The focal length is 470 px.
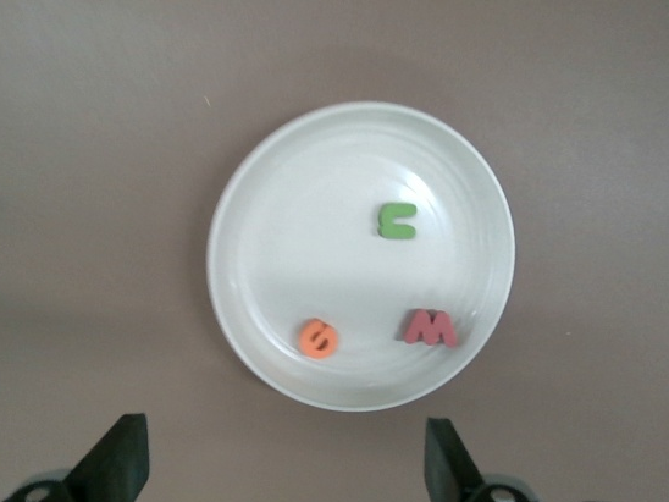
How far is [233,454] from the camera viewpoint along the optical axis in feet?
1.092

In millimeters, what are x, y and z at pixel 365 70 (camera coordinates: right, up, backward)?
(20, 116, -304)

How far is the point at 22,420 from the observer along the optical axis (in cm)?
30.6

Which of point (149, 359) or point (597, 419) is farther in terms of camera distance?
point (597, 419)

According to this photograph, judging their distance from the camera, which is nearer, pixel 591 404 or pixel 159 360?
pixel 159 360

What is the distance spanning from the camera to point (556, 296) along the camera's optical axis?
0.352 metres

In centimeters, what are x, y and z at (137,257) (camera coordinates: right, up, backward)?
(-12.7, -0.4, -30.1)

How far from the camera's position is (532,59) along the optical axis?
12.60 inches

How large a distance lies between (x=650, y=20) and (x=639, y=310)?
20.8 cm

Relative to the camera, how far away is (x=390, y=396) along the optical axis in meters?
0.326

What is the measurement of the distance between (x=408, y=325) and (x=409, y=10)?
207 millimetres

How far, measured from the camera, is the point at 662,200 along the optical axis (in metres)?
0.353

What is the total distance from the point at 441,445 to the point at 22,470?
31.8 cm

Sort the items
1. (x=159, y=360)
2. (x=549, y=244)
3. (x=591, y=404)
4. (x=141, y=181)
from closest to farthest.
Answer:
(x=141, y=181), (x=159, y=360), (x=549, y=244), (x=591, y=404)

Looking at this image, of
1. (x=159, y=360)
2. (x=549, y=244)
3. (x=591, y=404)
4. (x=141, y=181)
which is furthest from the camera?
(x=591, y=404)

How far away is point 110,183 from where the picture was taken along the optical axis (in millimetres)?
291

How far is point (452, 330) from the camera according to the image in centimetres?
32.7

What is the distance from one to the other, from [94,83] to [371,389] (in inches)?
10.40

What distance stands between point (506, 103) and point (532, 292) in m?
0.136

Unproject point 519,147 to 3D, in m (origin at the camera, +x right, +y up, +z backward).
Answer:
(0.127, 0.072, -0.329)

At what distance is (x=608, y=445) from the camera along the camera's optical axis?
0.380 metres

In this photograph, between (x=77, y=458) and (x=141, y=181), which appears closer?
(x=141, y=181)

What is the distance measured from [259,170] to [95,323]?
0.147 metres
